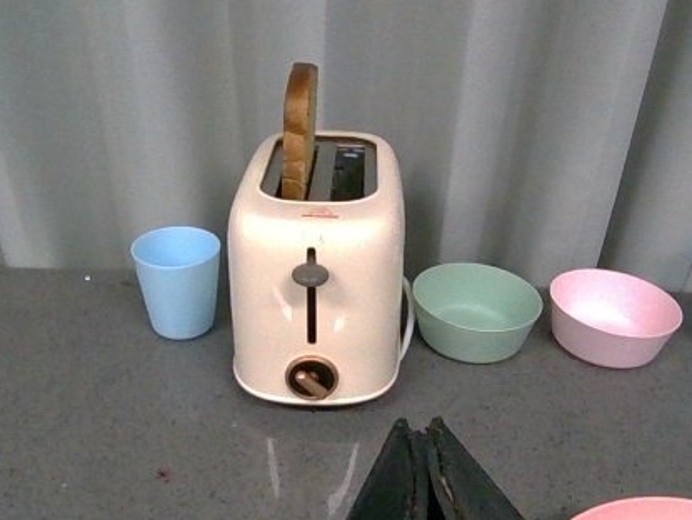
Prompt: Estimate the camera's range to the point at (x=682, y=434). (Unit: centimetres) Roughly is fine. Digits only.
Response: 52

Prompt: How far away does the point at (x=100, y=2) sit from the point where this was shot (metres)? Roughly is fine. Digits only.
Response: 0.59

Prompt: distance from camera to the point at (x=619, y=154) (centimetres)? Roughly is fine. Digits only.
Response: 65

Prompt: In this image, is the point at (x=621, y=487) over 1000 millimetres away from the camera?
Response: no

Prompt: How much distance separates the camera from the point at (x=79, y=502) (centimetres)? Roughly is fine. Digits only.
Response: 43

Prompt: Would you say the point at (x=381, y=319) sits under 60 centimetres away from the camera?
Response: yes

